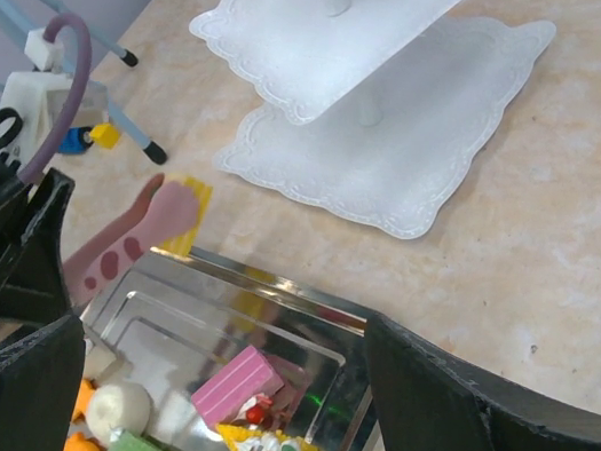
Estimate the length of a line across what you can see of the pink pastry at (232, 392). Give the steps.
True size ≈ 6.4 cm
Edge pixels: (203, 417), (268, 364)
Size in the image = √((268 - 203)² + (417 - 364)²) = 84 px
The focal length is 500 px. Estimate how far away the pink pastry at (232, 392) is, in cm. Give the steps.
Depth = focal length · true size / size in the image = 500 · 6.4 / 84 = 38.1 cm
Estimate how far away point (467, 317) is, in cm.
35.8
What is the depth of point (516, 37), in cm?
44.4
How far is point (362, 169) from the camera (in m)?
0.460
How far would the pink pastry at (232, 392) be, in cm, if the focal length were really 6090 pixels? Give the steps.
Depth = focal length · true size / size in the image = 6090 · 6.4 / 84 = 464.0 cm
